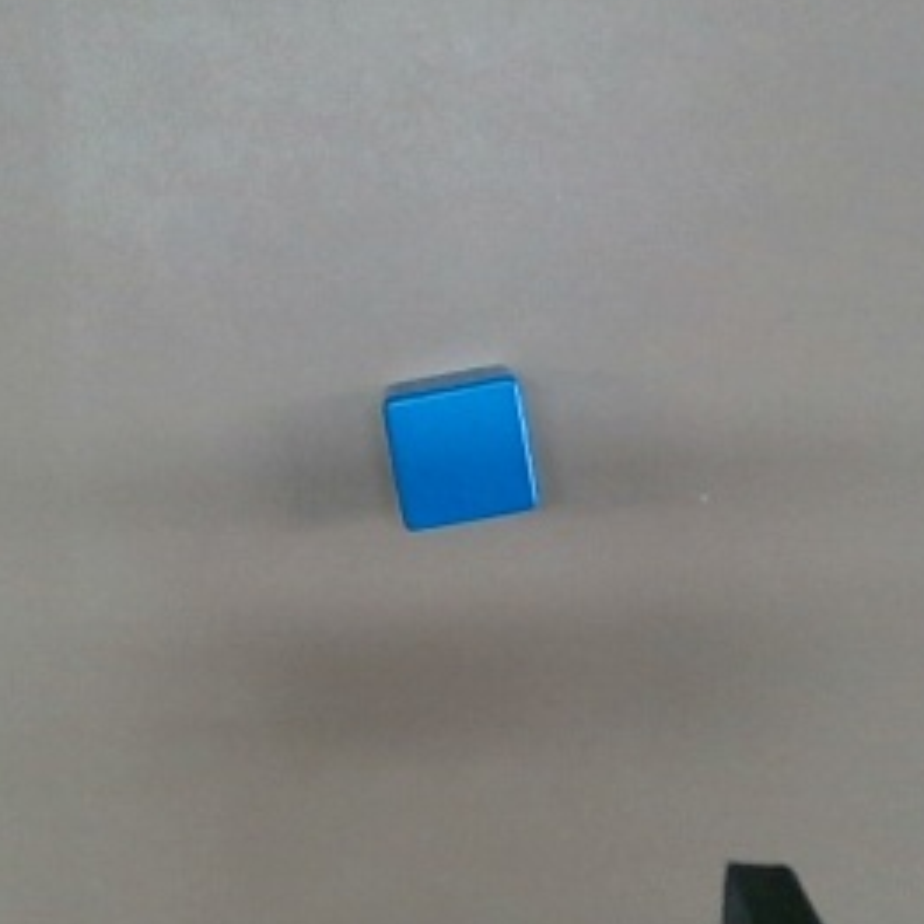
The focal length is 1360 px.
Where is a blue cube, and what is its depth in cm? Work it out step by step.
Position in the image: (460, 449)
Edges: (449, 374), (473, 523)
Span in the image = √((473 - 449)² + (523 - 374)²) = 151 px
Real span ≈ 5.5 cm
Depth = focal length × real span / span in the image = 1360 × 5.5 / 151 = 49.5 cm
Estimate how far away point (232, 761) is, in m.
0.556
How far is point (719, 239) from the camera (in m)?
0.531
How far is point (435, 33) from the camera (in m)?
0.519
